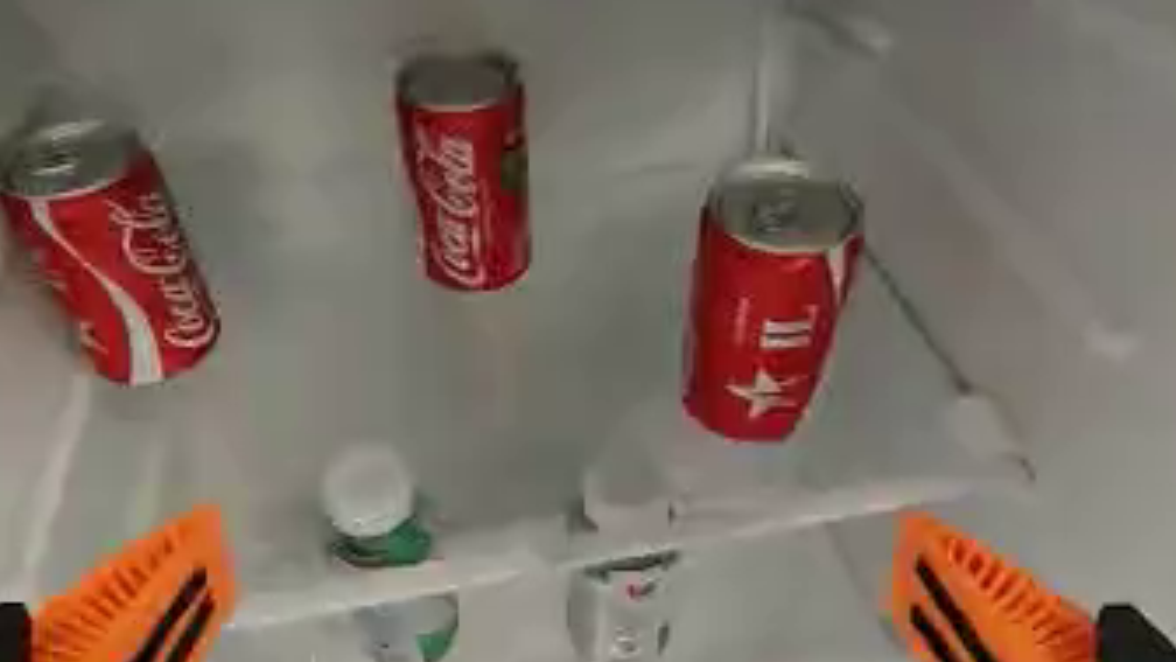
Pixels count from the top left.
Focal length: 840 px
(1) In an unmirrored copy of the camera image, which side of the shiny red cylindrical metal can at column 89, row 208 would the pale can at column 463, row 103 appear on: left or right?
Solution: right
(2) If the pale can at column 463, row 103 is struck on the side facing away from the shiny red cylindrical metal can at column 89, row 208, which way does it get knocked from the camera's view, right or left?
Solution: left
